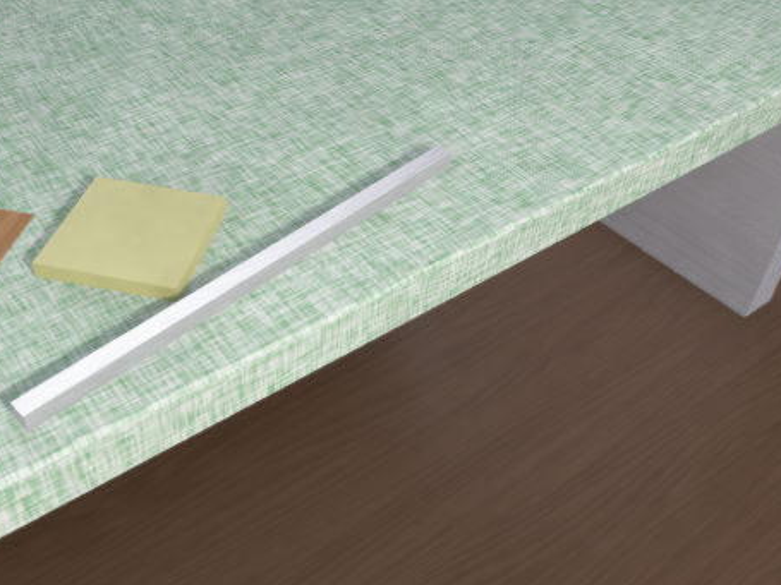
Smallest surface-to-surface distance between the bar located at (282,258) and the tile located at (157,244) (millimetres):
8
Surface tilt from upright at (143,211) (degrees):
90
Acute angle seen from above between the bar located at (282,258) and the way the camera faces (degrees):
39
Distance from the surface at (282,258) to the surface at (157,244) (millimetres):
57
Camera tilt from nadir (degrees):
47
